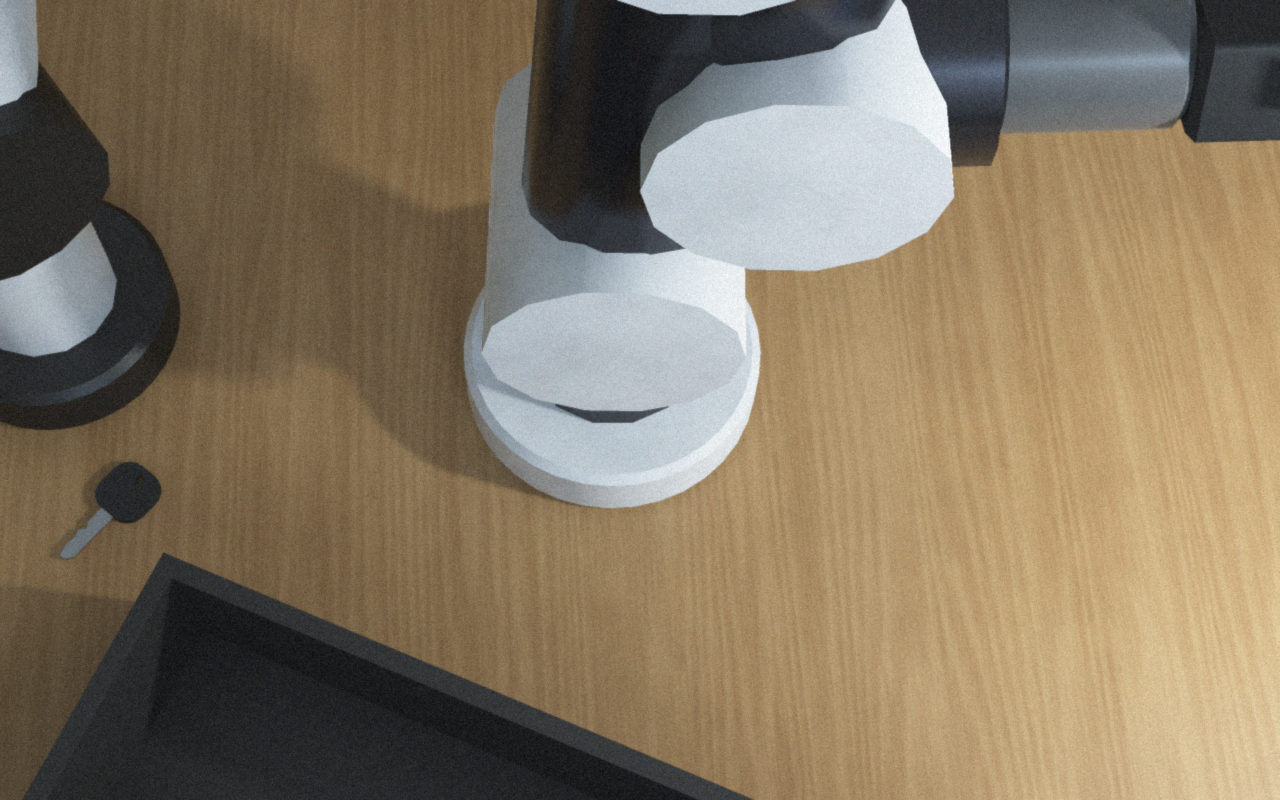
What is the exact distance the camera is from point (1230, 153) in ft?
3.14

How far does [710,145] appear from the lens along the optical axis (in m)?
0.60

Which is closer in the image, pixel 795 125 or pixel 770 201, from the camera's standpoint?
pixel 795 125

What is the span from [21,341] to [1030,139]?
1.715ft

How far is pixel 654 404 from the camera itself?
30.73 inches

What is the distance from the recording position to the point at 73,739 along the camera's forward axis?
729 millimetres

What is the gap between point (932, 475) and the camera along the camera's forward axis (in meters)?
0.87

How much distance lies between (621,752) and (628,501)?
151 millimetres

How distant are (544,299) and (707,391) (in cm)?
10.3

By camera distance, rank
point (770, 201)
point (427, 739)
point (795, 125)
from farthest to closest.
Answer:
point (427, 739) > point (770, 201) > point (795, 125)

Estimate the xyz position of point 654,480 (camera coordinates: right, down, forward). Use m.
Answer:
(0.007, 0.037, 0.833)

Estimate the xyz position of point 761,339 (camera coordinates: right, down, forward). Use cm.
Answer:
(6.1, -3.0, 90.2)

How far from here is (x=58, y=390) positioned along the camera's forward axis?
2.755 feet

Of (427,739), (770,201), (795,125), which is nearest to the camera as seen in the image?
(795,125)

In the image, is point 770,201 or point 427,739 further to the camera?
point 427,739

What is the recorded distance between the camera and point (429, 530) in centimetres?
85.2

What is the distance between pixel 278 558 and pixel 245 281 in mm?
151

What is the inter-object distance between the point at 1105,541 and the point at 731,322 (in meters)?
0.26

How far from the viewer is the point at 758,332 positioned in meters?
0.90

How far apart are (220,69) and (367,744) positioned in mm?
381

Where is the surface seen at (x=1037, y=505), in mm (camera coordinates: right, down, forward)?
(192, 51, 867)

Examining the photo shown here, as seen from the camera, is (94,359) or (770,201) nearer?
(770,201)

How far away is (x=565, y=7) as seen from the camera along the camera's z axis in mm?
589
